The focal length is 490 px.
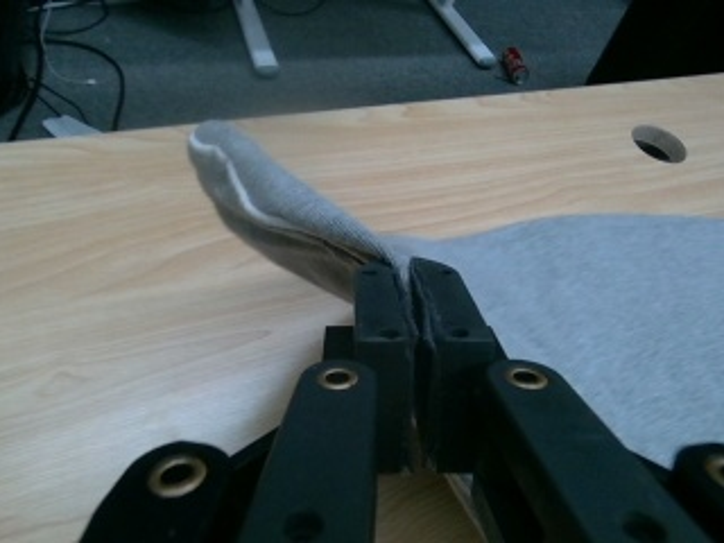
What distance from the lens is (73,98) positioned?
1.250 m

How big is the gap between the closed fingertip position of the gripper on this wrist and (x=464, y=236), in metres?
0.229

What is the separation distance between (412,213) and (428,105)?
0.418 ft

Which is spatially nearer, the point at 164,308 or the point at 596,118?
the point at 164,308

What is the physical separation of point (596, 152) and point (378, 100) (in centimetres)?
112.9

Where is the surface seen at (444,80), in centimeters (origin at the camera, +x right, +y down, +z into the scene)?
(26.4, -61.3, 157.7)

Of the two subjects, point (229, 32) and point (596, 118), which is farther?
point (229, 32)

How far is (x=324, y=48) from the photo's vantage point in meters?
1.573

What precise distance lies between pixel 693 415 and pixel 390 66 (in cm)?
149.7

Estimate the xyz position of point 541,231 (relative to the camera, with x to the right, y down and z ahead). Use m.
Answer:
(0.122, -0.027, 0.337)

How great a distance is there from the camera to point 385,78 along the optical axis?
1.528 meters

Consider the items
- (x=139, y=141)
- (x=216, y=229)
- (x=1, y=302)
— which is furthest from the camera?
(x=139, y=141)

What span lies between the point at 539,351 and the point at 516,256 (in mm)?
69

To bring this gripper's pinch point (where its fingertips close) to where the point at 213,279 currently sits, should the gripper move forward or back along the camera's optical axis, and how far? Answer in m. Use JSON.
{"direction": "forward", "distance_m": 0.169}

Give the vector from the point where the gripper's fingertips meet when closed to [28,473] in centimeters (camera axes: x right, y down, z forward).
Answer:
(-15.3, 8.1, 9.6)

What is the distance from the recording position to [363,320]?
85 millimetres

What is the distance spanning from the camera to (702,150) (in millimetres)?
442

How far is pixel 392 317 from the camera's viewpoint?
0.283 ft

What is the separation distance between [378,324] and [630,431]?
0.233 meters

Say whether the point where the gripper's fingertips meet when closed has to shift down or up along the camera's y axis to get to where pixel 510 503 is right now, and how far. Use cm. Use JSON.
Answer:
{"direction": "down", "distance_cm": 2.5}

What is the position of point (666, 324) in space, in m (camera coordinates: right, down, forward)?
(0.188, 0.033, 0.306)

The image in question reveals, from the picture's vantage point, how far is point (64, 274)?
0.882 ft

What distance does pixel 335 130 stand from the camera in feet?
1.235

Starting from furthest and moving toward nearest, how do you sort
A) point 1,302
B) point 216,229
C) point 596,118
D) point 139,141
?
point 596,118
point 139,141
point 216,229
point 1,302

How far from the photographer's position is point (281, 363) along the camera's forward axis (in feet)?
0.853

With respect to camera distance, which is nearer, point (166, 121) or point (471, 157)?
point (471, 157)

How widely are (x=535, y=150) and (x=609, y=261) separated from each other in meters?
0.119
